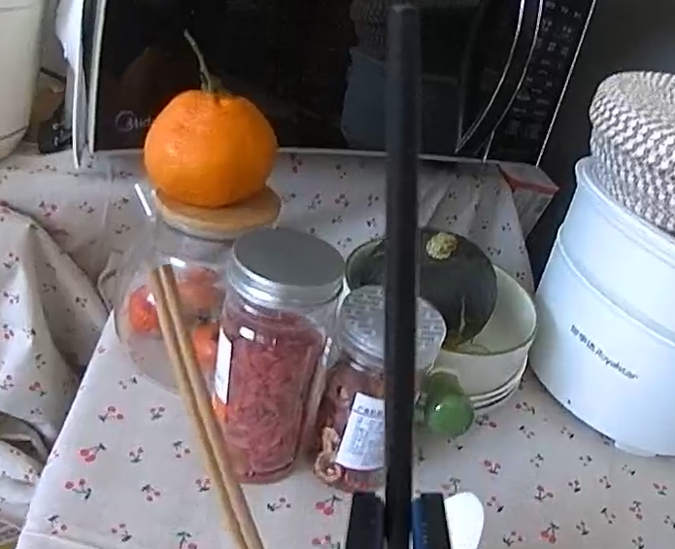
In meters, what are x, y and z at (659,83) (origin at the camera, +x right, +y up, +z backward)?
(0.247, 0.160, -0.406)

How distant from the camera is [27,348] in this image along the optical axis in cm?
45.0

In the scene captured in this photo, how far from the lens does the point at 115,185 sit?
0.468 metres

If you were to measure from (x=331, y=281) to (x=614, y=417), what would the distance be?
0.896ft

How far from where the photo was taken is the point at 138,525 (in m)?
0.300

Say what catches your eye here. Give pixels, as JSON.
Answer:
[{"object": "thin black chopstick", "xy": [400, 257]}]

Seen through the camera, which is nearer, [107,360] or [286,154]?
[107,360]

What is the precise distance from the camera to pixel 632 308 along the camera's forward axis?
385 millimetres

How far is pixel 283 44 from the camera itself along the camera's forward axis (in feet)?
1.449

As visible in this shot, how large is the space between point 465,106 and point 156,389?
1.211ft

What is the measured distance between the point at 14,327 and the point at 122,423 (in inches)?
6.62

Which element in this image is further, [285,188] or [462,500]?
[285,188]

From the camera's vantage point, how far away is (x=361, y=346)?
30.3 centimetres

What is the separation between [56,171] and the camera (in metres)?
0.457

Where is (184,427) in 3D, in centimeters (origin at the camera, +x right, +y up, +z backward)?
(-10.1, -9.6, -37.1)

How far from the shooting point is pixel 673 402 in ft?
1.276

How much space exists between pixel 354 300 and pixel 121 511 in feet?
0.584

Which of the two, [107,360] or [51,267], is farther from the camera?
[51,267]
